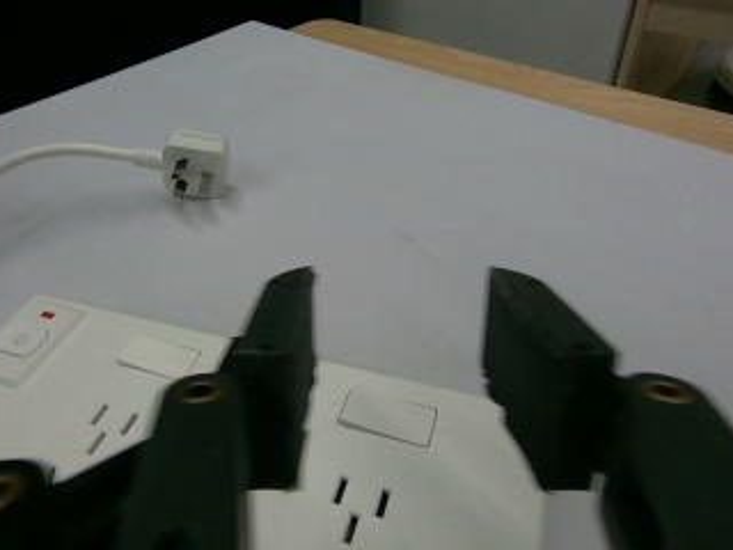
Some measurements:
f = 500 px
Q1. Which one's nearer, the strip near x=101, y=402 or the point at x=427, y=333?
A1. the strip near x=101, y=402

Q2. I want to know how far the plug near x=195, y=161 is from the camera. No need to be exact.
A2. 28 cm

Q3. Am I right that the point at x=541, y=308 is closer to the camera than the point at x=683, y=271, or not?
A3. yes

Q4. Depth to the point at x=516, y=512, please. No need to be exact.
A4. 13 cm

Q5. From this vantage point, how far off is the point at x=243, y=349? No need to be exact.
A5. 8 cm

Q6. Find the distance between the point at x=49, y=154 and the camera. No need to be exact.
A6. 27 cm

